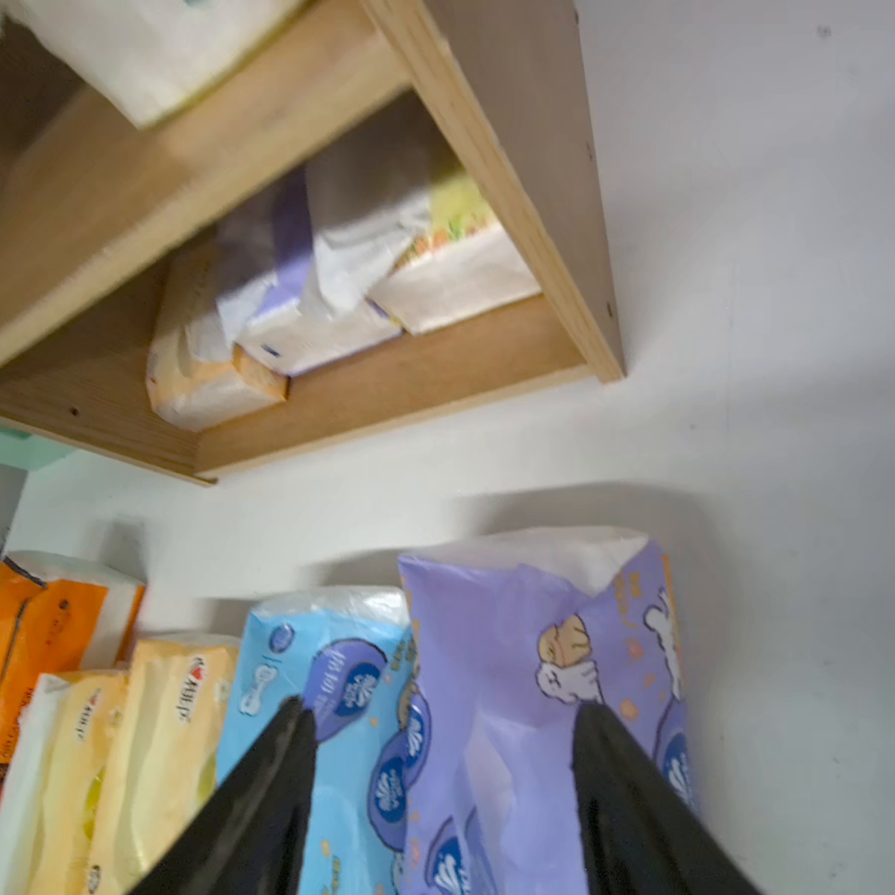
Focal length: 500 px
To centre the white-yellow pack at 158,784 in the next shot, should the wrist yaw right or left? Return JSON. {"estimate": "left"}
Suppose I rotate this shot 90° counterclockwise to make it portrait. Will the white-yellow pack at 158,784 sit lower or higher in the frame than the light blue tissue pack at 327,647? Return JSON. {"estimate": "lower"}
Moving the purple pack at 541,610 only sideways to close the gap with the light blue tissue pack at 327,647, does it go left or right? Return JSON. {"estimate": "left"}
